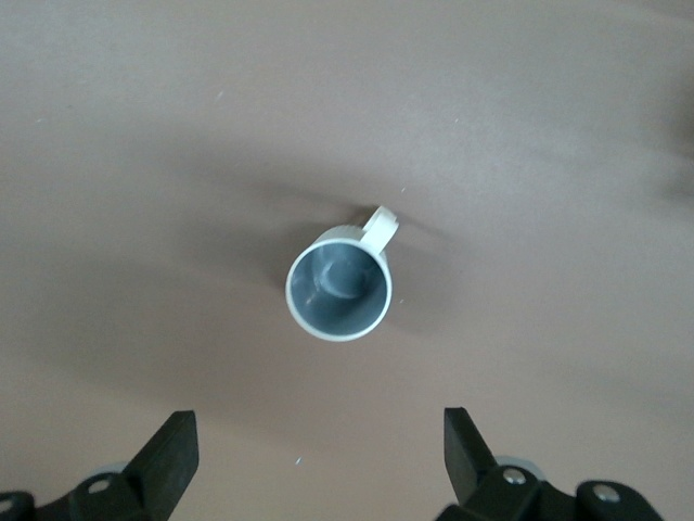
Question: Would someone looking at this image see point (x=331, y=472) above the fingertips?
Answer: no

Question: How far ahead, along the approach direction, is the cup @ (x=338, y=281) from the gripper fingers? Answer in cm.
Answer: 26.5

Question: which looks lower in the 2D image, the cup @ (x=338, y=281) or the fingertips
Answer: the fingertips

